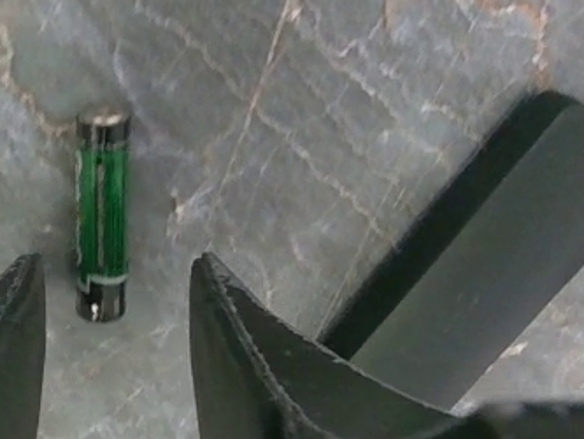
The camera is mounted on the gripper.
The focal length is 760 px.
At what distance from the camera does the spot at 137,65 appear? Answer: Along the camera's viewing axis, the spot at 137,65 is 13.5cm out.
What's the camera-distance offset of the spot at 555,130 beyond the spot at 9,336? Answer: Along the optical axis, the spot at 555,130 is offset behind the spot at 9,336 by 7.2cm.
Determine the distance from the spot at 400,139 to the spot at 330,208. Answer: The real-world distance between the spot at 400,139 and the spot at 330,208 is approximately 2.0cm.
